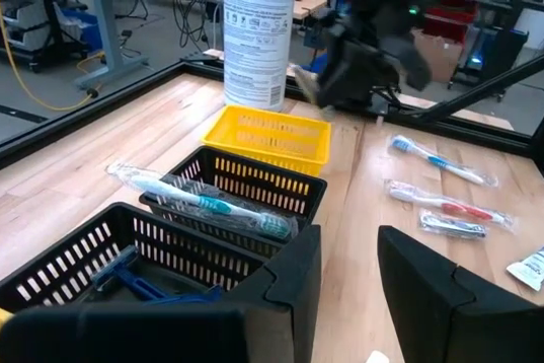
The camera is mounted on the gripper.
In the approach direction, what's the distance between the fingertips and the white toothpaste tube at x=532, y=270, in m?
Roughly 0.22 m.
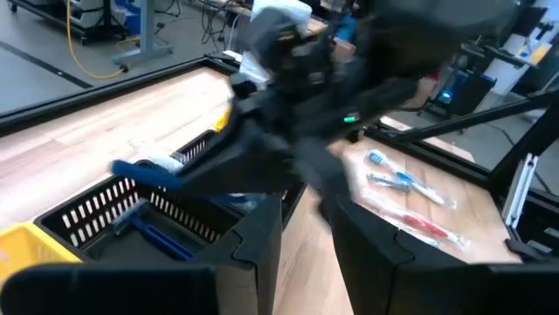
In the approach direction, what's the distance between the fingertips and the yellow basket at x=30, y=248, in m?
Roughly 0.08 m.
